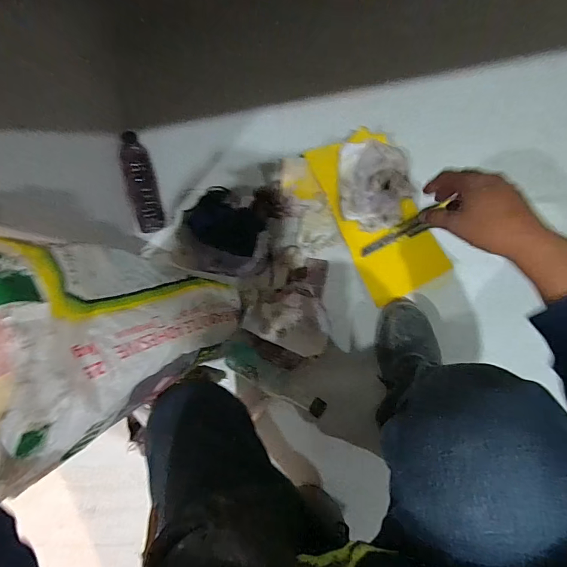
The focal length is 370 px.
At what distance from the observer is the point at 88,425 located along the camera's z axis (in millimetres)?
386

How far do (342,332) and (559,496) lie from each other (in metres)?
0.517

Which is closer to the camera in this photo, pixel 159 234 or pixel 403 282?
pixel 403 282

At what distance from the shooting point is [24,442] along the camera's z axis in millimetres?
324

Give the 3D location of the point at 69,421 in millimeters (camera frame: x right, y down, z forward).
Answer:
(-210, 136, 360)

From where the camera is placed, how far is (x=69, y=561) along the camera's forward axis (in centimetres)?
80.7

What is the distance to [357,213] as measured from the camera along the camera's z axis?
2.240 ft

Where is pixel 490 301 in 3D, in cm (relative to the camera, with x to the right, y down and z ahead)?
(38.2, 3.3, 67.7)

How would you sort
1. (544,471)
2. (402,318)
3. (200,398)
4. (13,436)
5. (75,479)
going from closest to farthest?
1. (544,471)
2. (13,436)
3. (200,398)
4. (402,318)
5. (75,479)

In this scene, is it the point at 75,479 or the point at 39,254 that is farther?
the point at 75,479

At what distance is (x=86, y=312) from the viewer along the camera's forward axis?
0.449 m

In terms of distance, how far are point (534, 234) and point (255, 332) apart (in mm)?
462

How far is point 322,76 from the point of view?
38.03 inches

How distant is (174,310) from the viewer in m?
0.562

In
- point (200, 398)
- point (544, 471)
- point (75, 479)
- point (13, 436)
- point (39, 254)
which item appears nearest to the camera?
point (544, 471)

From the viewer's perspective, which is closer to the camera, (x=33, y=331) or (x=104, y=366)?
(x=33, y=331)

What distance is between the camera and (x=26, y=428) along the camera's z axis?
1.050ft

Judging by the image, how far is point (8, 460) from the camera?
31.8 centimetres

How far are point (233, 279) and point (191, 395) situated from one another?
0.253m

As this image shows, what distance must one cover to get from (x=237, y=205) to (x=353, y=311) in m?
0.302

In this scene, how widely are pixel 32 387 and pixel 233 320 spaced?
0.390m

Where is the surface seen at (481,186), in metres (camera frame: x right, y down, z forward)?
(0.204, -0.100, 0.378)

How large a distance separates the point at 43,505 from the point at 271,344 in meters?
0.631
